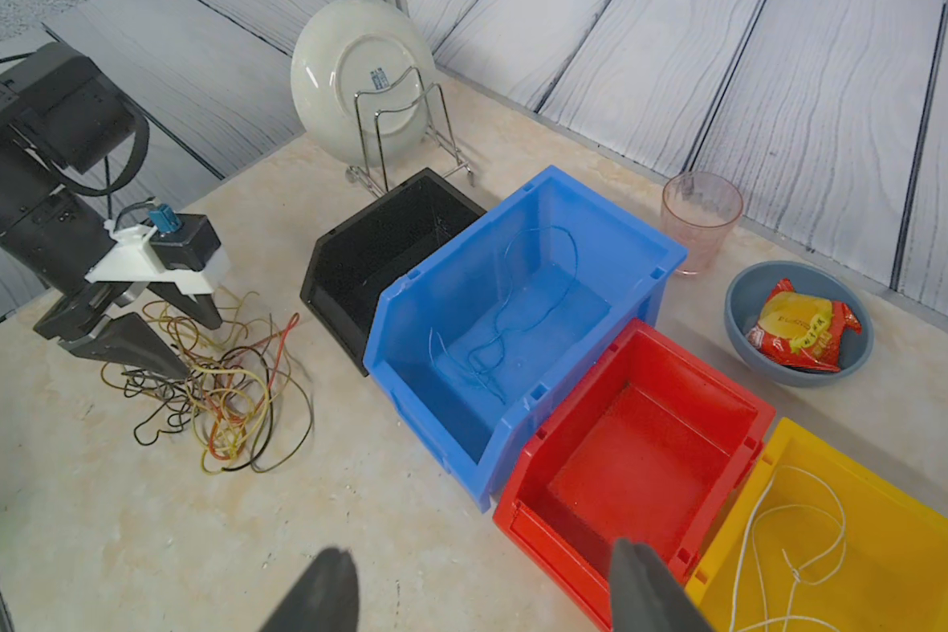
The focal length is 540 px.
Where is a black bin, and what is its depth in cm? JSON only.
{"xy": [376, 247], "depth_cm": 56.6}
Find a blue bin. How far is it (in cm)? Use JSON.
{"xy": [493, 328], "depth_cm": 52.6}
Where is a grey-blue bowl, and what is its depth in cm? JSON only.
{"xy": [755, 281], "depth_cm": 50.1}
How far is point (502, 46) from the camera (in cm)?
73.1
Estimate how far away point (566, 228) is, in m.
0.518
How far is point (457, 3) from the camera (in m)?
0.751
